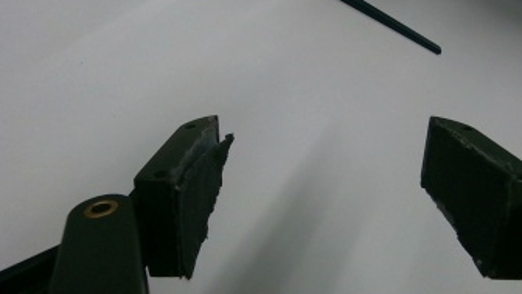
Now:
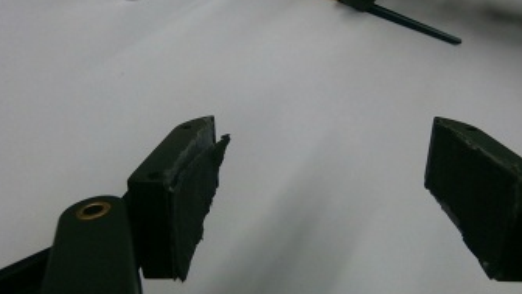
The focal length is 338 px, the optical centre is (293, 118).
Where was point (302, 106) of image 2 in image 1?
[281, 98]
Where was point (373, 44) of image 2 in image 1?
[359, 29]
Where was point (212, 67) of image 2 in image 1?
[183, 56]
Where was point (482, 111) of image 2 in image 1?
[472, 100]
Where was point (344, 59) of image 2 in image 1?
[327, 46]
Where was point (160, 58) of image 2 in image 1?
[125, 46]
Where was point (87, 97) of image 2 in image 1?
[41, 91]
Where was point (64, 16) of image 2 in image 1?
out of view
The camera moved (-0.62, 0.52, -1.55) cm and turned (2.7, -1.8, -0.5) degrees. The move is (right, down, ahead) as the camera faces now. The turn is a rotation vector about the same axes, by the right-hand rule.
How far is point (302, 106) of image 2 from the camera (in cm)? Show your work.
Match in image 1: (281, 98)
Lens distortion: small
With the camera's turn undone = (281, 98) rotated by (-2.7, 1.8, 0.5) degrees = (292, 114)
Parallax in x = 292 − 302 = -10 px
Pixels from centre = 292 − 293 = -1 px
Depth = (focal length × move right − pixels from centre × move ahead) ÷ parallax = (338 × (-0.62) − (-1) × (-1.55)) ÷ (-10) = (-209.56 − 1.55) ÷ (-10) = -211.11 ÷ (-10) = 21.1 cm
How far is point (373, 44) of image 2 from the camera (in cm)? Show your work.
Match in image 1: (359, 29)
Lens distortion: small
With the camera's turn undone = (359, 29) rotated by (-2.7, 1.8, 0.5) degrees = (370, 46)
Parallax in x = 370 − 373 = -3 px, too small to triangulate
Depth by eye ≈ 26.6 cm
